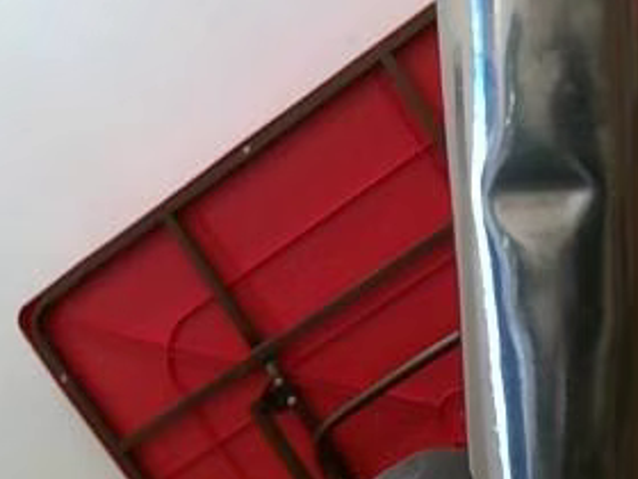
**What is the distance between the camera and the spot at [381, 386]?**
112.2 centimeters

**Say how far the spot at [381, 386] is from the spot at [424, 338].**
8.7 centimeters

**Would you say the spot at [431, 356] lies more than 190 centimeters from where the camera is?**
no

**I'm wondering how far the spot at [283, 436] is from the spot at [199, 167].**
36.1 centimeters

